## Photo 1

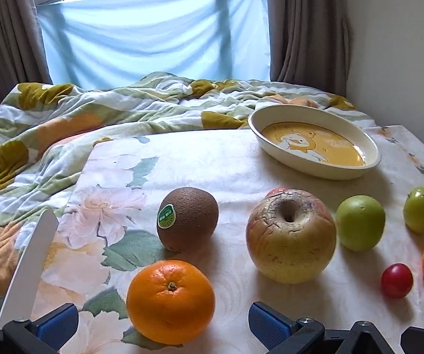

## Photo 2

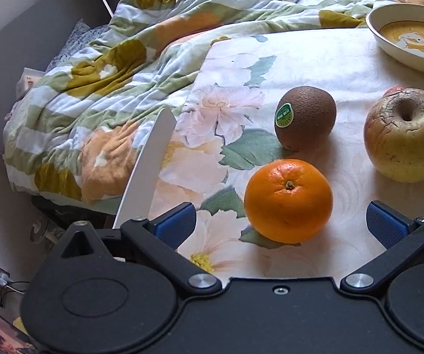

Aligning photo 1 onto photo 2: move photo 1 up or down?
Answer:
up
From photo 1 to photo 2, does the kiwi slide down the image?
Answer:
no
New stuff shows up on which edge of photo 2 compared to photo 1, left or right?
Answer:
left
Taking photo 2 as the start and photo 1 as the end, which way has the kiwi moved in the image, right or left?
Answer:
left
